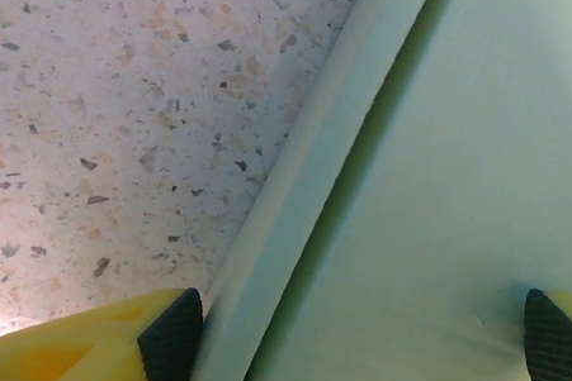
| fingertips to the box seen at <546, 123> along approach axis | 1.3 centimetres. |
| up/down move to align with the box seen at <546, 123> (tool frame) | 3.4 centimetres up. |
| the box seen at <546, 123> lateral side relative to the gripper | Right. |
